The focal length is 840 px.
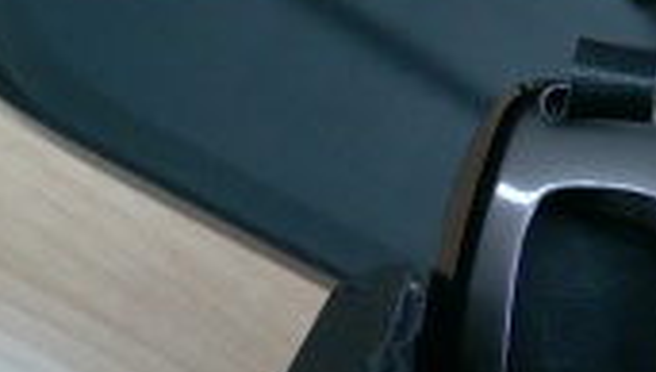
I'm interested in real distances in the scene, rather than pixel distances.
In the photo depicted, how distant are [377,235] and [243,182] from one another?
5.5cm

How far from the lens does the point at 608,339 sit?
0.08 m

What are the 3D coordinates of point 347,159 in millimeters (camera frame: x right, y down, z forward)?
(9, -10, 324)

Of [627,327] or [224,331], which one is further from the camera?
[224,331]

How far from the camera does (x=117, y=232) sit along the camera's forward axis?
340mm

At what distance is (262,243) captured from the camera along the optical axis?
327 mm

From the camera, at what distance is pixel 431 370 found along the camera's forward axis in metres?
0.09

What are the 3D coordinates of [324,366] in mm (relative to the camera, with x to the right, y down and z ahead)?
(0, 17, 79)

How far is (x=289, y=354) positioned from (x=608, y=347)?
246 millimetres

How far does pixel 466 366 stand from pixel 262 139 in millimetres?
249

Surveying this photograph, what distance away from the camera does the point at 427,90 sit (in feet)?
1.05

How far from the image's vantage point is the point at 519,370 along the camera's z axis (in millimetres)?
87

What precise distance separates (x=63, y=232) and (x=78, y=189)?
0.02m

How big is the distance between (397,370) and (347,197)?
242 millimetres

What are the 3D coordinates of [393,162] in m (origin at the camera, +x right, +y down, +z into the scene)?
(0.025, -0.008, 0.320)

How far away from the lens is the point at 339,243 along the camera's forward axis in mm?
321

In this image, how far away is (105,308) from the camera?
338 millimetres

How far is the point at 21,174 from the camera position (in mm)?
351
